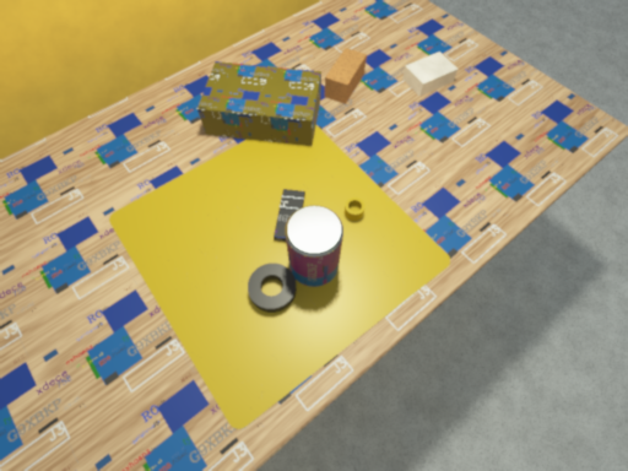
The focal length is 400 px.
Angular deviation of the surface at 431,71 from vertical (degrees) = 89
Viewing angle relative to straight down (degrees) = 28
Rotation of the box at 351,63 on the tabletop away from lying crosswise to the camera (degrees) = 64
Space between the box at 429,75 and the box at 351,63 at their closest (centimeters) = 8
